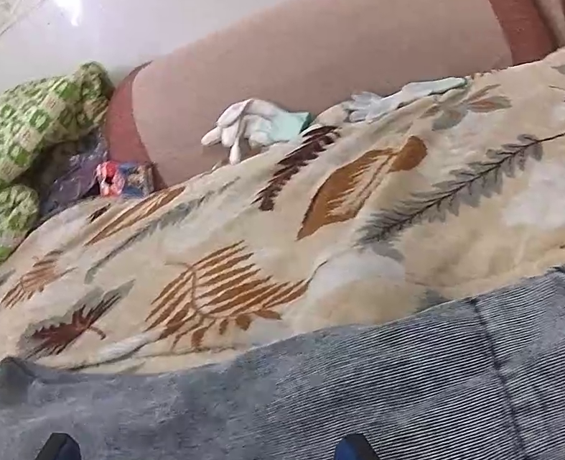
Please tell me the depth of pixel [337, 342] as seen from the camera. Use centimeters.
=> Approximately 19.8 cm.
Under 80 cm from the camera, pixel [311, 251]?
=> Yep.
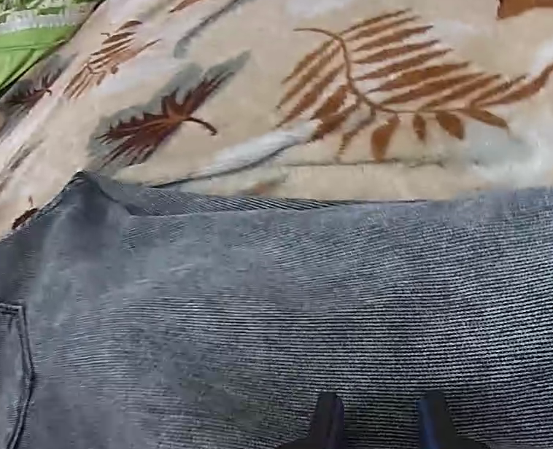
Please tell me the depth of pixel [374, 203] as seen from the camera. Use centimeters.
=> Approximately 16.1 cm.
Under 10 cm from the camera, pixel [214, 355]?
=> Nope.
